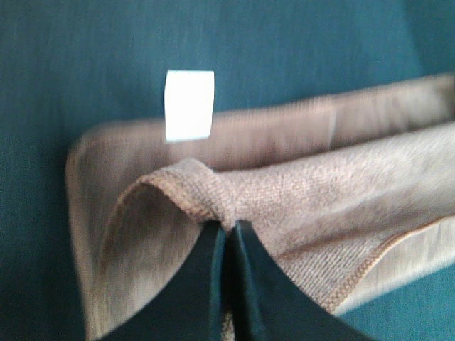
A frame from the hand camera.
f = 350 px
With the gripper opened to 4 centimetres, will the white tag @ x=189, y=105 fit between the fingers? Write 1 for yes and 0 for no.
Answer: 1
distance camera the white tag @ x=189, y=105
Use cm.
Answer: 20.9 centimetres
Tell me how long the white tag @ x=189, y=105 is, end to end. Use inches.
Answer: 1.7 inches
